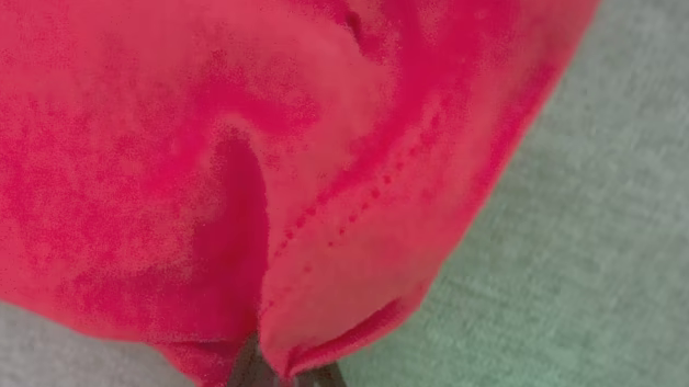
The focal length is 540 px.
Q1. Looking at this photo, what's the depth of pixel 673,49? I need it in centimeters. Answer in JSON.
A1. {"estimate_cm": 10.0}

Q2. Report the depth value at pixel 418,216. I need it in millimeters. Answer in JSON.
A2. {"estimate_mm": 89}

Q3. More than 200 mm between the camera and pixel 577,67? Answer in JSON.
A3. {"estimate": false}

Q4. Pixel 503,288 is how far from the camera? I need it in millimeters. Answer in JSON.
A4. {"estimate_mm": 97}

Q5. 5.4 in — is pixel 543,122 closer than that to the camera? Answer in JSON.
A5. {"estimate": true}

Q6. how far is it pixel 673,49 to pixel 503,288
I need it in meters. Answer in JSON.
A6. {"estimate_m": 0.047}

